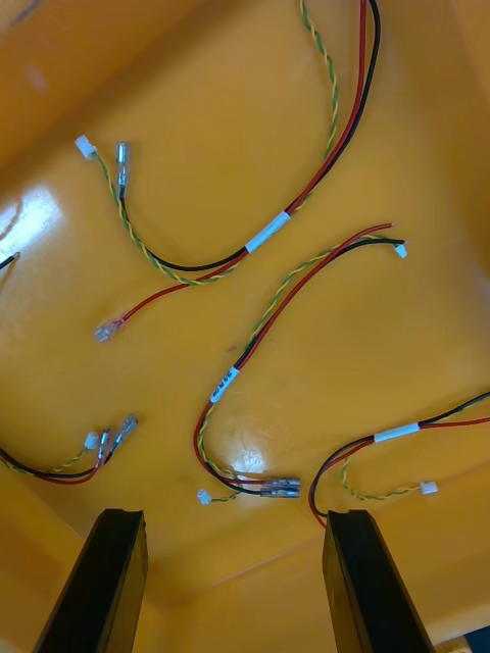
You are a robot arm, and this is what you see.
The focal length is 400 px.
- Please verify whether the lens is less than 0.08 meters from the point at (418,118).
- No.
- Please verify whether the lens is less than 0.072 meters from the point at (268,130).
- No.
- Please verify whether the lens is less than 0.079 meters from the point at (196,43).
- No.
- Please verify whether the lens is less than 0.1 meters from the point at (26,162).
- No.
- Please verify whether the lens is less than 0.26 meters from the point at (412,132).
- Yes.
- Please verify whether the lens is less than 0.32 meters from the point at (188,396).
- Yes.
